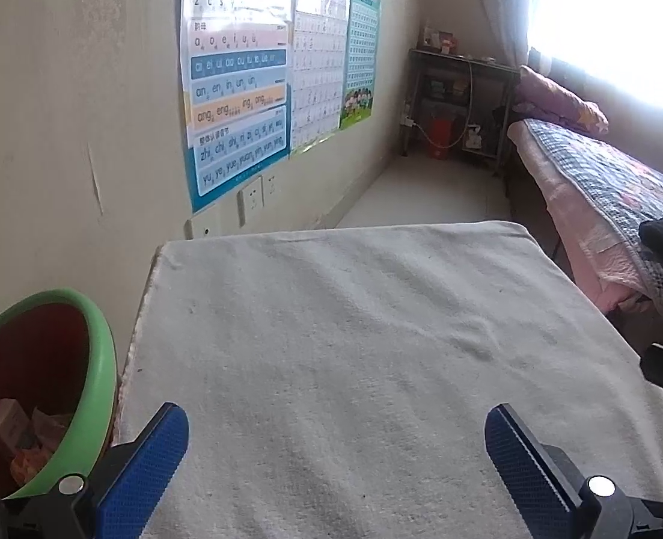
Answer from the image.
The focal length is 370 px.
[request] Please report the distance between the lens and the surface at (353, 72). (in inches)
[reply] 47.8 inches.
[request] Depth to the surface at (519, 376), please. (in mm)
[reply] I'd estimate 298 millimeters.
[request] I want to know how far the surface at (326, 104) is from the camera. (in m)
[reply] Around 1.087 meters.
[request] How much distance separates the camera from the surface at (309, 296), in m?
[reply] Roughly 0.378 meters from the viewpoint.
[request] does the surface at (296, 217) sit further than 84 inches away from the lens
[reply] No.
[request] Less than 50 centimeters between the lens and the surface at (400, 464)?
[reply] Yes.
